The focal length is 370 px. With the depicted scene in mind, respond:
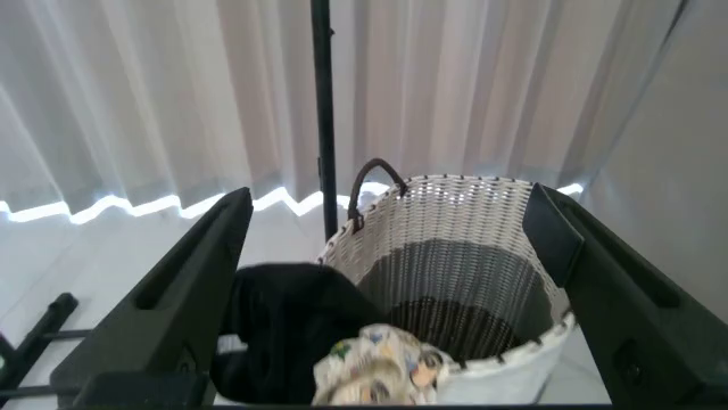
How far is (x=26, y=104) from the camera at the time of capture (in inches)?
40.17

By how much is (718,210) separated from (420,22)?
894mm

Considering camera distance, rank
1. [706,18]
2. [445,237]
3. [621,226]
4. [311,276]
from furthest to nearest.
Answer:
[621,226] > [706,18] > [445,237] > [311,276]

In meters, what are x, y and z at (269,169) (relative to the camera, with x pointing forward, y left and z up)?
(1.233, 0.313, 0.116)

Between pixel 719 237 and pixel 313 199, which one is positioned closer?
pixel 719 237

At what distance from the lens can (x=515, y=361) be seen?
35.7cm

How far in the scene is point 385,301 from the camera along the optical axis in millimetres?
767

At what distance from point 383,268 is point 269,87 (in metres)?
0.689

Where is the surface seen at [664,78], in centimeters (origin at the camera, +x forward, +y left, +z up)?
(104.3, -87.3, 36.1)

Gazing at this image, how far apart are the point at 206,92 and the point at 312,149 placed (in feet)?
1.189

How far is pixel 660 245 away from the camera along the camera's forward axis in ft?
3.361

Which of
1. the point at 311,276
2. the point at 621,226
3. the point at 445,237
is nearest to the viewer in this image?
the point at 311,276

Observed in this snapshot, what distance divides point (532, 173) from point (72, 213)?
1.582 metres

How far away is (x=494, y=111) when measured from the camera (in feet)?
3.735

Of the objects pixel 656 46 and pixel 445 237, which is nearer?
pixel 445 237

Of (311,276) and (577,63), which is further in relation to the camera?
(577,63)

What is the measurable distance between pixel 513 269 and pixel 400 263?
8.93 inches

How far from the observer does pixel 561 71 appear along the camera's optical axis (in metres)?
1.075

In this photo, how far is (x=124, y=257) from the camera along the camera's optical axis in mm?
1093

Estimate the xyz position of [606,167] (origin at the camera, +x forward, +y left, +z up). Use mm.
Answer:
(1226, -826, 119)

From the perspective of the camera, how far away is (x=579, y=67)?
1067 mm

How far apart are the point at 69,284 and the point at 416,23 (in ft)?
3.949

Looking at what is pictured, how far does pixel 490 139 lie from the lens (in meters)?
1.188
